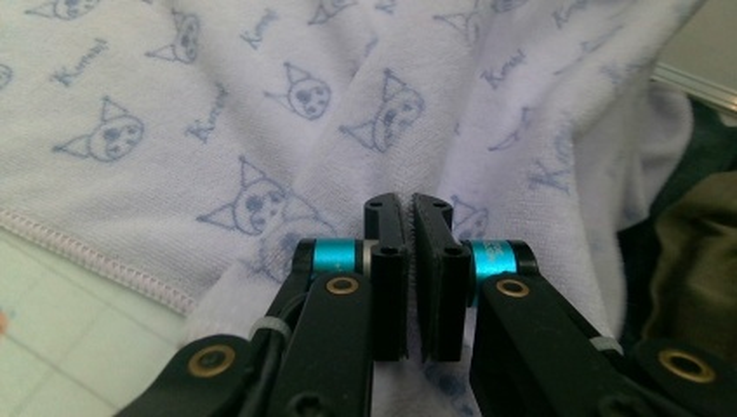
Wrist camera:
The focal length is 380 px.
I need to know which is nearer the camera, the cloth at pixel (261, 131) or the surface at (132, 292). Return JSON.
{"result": "surface at (132, 292)"}
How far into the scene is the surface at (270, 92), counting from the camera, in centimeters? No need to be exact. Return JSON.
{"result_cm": 15}
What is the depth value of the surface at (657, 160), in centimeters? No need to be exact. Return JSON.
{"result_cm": 24}
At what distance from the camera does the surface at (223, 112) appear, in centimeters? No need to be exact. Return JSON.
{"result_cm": 14}
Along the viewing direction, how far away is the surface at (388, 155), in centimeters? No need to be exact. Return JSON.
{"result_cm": 13}
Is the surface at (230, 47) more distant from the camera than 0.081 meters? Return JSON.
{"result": true}
